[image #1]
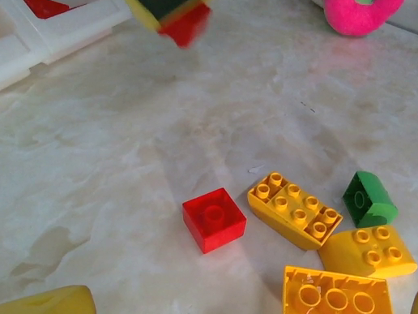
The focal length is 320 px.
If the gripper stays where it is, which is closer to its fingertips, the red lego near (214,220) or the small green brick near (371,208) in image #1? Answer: the red lego
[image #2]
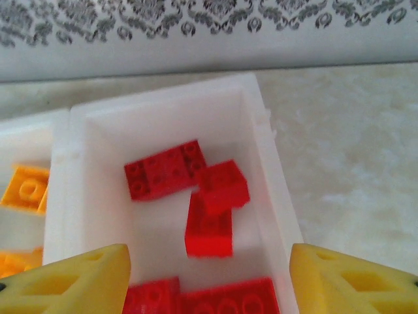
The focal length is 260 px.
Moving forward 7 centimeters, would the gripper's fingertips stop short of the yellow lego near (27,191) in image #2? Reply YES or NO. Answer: YES
